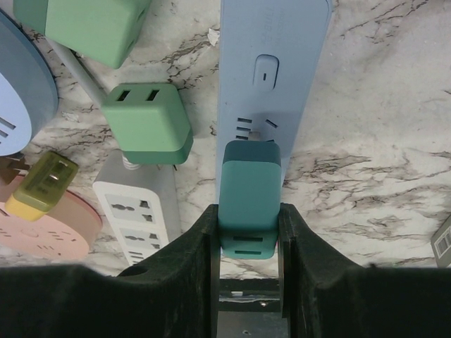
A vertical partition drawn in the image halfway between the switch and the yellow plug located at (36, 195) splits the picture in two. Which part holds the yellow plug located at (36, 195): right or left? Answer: Left
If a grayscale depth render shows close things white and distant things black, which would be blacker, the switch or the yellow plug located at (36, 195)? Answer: The yellow plug
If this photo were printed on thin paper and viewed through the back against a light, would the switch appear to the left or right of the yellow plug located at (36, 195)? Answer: Left
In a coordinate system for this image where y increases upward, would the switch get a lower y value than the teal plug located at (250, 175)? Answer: No
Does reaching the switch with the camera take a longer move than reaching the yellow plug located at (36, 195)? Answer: No
